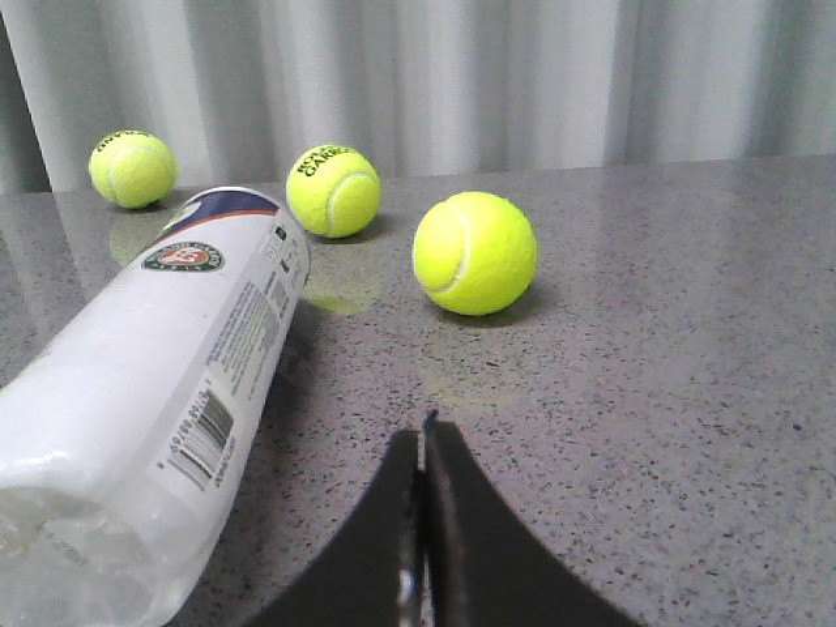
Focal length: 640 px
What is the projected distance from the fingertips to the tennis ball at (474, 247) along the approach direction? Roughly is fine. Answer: 0.21 metres along the approach axis.
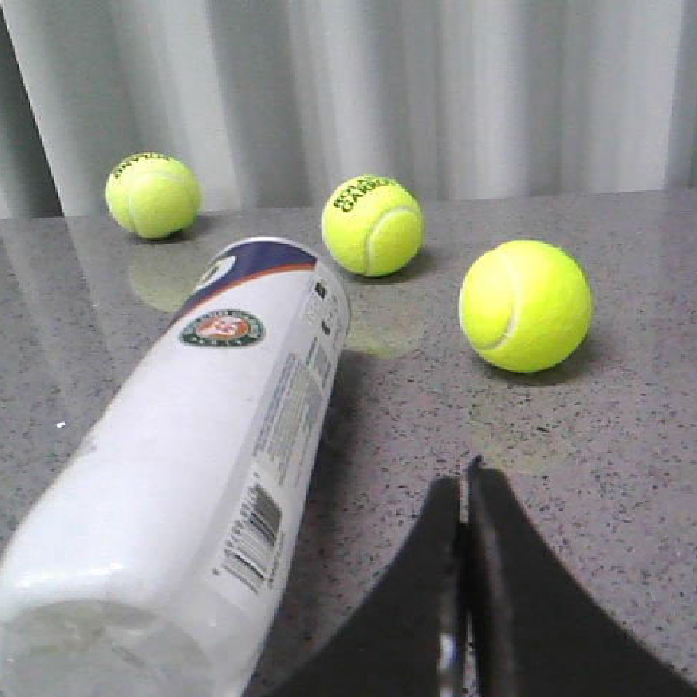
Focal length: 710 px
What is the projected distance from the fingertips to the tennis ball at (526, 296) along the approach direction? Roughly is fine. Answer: 0.22 metres along the approach axis.
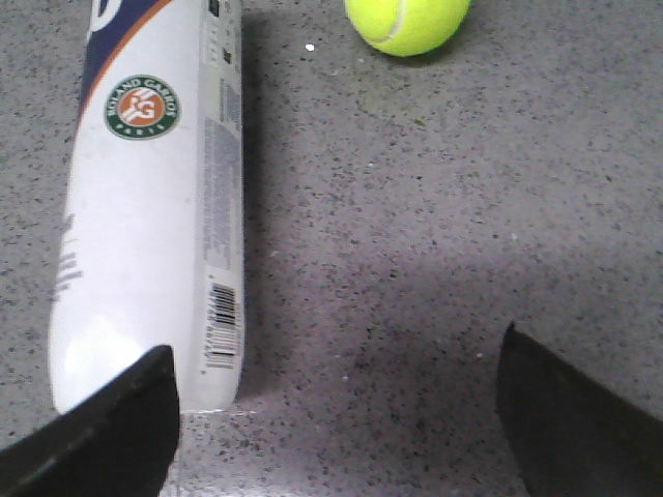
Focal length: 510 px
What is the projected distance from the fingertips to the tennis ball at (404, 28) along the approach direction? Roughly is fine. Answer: 0.18 metres along the approach axis.
